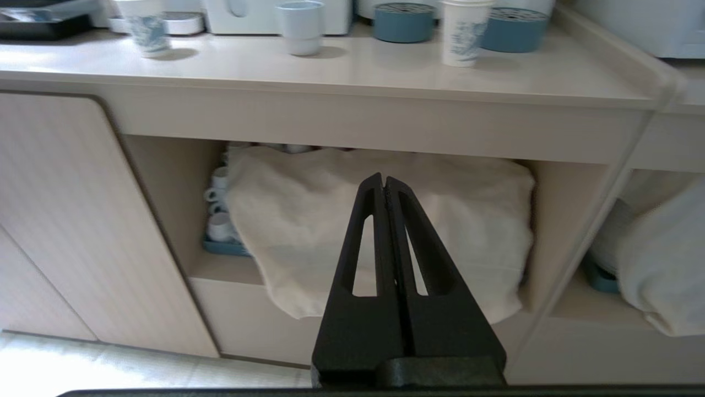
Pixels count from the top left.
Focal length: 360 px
Between point x=438, y=86 and point x=262, y=22, the one that comes first in depth is point x=438, y=86.
Point x=438, y=86 and point x=448, y=171 sit about 35 centimetres from each other.
Weighing point x=594, y=207 against point x=223, y=241 for camera distance, the nearer is point x=594, y=207.
